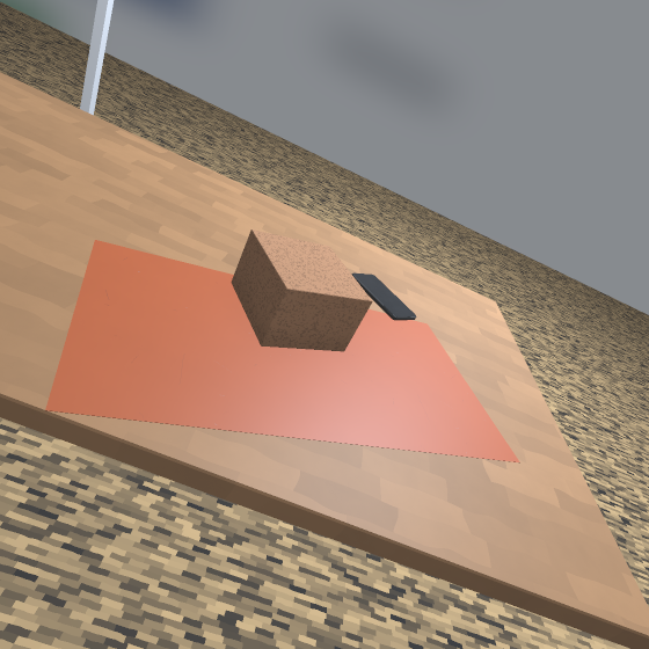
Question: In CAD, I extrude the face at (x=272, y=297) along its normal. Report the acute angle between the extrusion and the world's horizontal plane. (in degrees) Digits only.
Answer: 0

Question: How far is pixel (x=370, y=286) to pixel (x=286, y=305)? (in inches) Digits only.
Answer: 14.3

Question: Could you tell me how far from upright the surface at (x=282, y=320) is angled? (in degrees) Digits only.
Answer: 0

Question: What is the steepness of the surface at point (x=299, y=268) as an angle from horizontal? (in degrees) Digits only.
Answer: 0

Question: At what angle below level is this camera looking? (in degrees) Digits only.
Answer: 29

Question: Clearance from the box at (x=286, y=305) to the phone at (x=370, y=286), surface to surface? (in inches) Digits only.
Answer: 6.1

